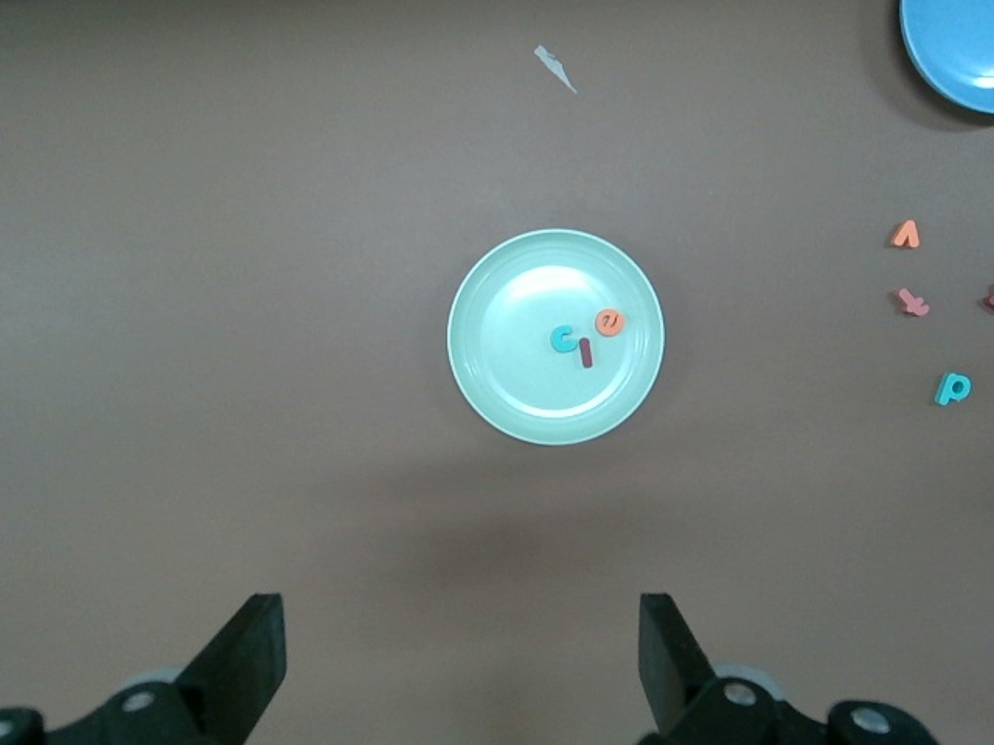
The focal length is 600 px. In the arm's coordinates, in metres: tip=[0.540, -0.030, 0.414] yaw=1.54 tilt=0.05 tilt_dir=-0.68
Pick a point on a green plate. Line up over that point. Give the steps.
Green plate: pixel (511, 374)
Going straight down, the gripper lands at: (505, 388)
Error right in the picture ~ 0.006 m
Error up in the picture ~ 0.012 m
Picture right, in the arm's axes = (cos(yaw), sin(yaw)) = (cos(1.54), sin(1.54)) = (0.031, 1.000)
Picture up, in the arm's axes = (-sin(yaw), cos(yaw)) = (-1.000, 0.031)
Move = error right * picture right + error up * picture up = 0.006 * (0.031, 1.000) + 0.012 * (-1.000, 0.031) = (-0.012, 0.006) m
Goal = tip + move = (0.540, -0.030) + (-0.012, 0.006) = (0.528, -0.024) m
Length of the move = sqrt((-0.012)**2 + 0.006**2) = 0.013 m
Already lined up (within 0.02 m)? 0.013 < 0.02, so yes
